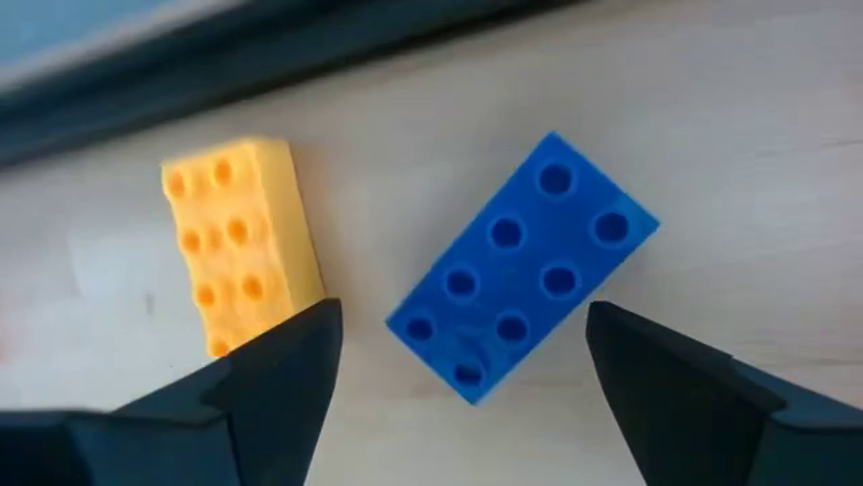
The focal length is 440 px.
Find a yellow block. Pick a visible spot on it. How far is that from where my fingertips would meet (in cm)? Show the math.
Where the fingertips would meet: at (473, 314), depth ≈ 10.9 cm
Yellow block: at (242, 243), depth ≈ 12.6 cm
Forward = object depth − fingertip depth = 12.6 − 10.9 = 1.7 cm
Right of the fingertips ≈ -6.5 cm
Down from the fingertips ≈ -1.7 cm
Distance = √(forward² + right² + down²) = √(1.7² + (-6.5)² + (-1.7)²) = 6.9 cm
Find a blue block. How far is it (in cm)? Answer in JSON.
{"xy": [523, 265], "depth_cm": 10.2}
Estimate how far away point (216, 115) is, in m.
0.144
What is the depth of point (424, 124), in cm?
12.8
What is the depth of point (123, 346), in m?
0.173
